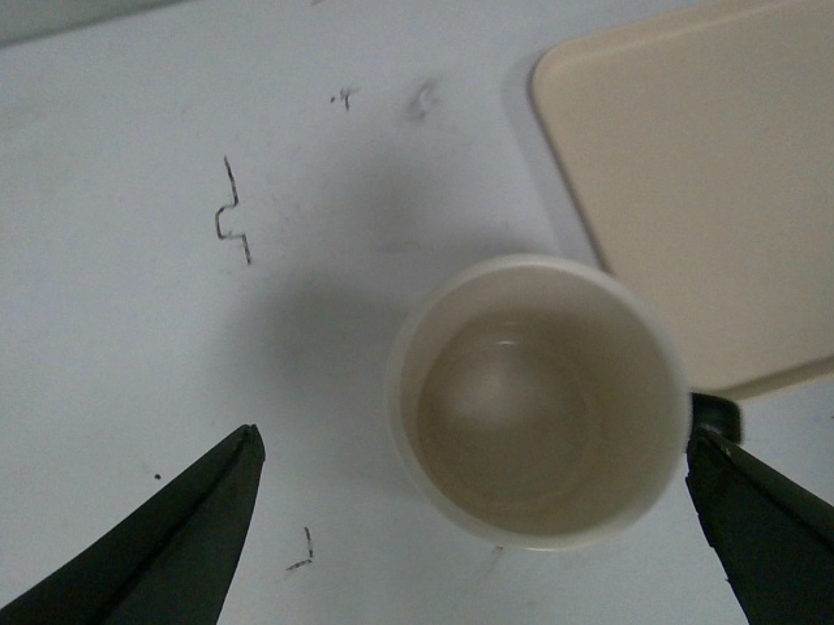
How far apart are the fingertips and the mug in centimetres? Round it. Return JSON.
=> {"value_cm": 15}
